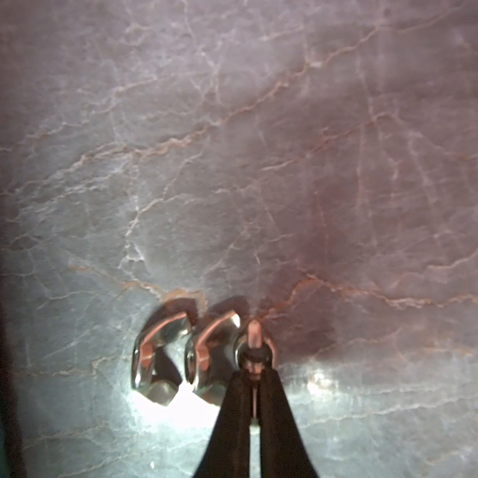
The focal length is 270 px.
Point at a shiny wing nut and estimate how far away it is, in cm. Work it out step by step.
Pixel: (208, 384)
Endpoints: (199, 396), (216, 318)
Apparent size = √((216 - 199)² + (396 - 318)²) = 80 px
True size ≈ 2.7 cm
Depth = focal length · true size / apparent size = 270 · 2.7 / 80 = 9.1 cm
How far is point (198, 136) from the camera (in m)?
0.090
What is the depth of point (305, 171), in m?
0.090
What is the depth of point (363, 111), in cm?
8.8
